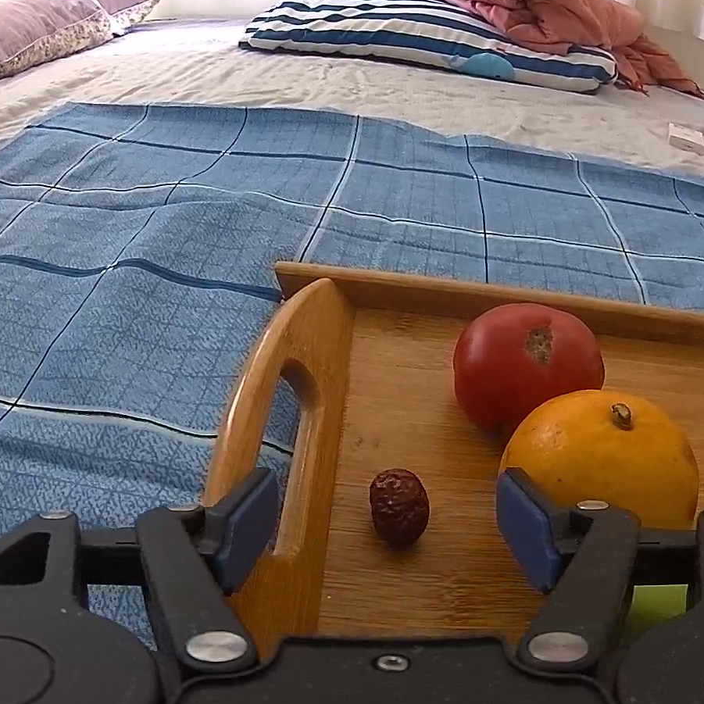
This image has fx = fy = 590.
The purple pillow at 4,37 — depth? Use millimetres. 820 mm
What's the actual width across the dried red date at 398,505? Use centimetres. 1.9 cm
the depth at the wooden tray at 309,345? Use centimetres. 23.4 cm
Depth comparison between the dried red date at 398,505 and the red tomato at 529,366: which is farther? the red tomato
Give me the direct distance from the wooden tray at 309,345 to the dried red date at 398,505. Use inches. 3.2 in
